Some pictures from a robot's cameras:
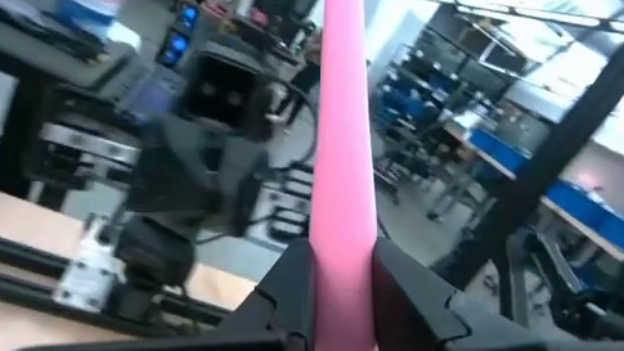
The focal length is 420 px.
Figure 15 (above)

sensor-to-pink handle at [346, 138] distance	11 centimetres
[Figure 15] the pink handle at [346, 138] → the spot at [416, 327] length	5 centimetres
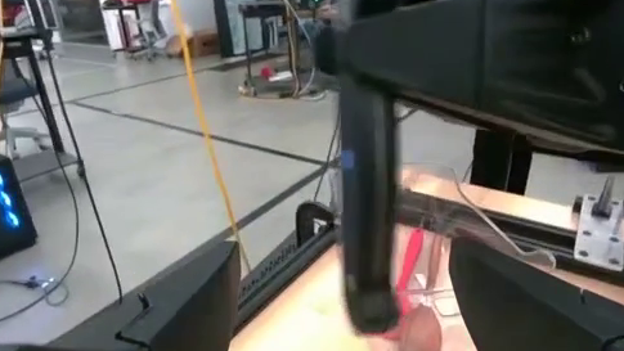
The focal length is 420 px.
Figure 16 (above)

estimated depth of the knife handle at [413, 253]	54 centimetres
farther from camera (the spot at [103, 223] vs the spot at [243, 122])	the spot at [243, 122]
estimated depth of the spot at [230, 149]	333 centimetres
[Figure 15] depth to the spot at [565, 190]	359 centimetres
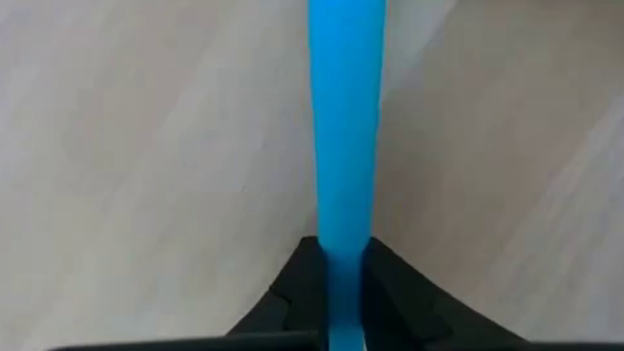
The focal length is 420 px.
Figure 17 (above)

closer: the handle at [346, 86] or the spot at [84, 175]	the handle at [346, 86]
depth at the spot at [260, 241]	11 centimetres
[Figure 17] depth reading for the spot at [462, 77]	11 centimetres
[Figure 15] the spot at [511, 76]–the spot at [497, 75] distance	15 centimetres
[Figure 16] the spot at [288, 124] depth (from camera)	385 centimetres
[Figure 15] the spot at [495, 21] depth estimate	477 centimetres
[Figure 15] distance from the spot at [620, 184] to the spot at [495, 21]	217 centimetres
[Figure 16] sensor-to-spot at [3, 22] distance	250 centimetres
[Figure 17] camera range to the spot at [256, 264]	11 centimetres
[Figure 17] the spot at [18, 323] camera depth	12 centimetres
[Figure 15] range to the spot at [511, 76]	481 centimetres
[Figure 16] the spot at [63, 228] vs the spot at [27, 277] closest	the spot at [27, 277]
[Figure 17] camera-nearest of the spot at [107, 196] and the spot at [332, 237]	the spot at [332, 237]
